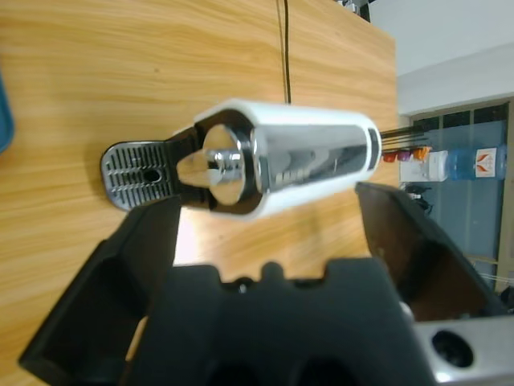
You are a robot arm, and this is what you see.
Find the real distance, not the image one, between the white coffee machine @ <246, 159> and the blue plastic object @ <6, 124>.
0.245 metres
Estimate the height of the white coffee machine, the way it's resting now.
0.222 metres
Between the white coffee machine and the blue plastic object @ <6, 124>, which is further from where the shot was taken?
the blue plastic object
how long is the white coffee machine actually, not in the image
0.307 metres
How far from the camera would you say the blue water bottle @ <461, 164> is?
2.045 metres
